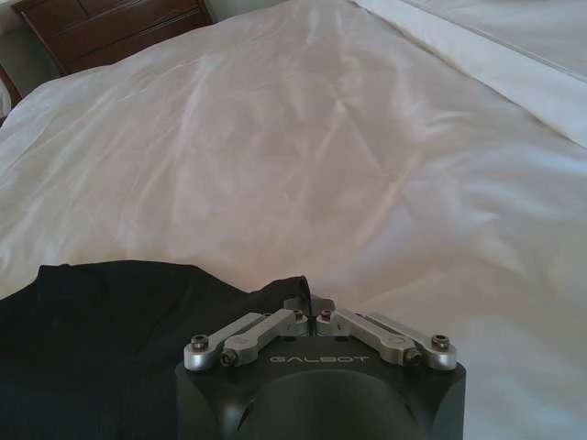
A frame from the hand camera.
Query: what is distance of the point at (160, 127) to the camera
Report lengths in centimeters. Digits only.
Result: 63.6
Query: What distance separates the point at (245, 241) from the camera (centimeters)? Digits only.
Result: 36.5
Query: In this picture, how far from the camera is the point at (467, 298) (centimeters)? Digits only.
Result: 25.0
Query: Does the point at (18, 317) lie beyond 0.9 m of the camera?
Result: No.
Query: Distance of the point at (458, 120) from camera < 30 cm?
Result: No.
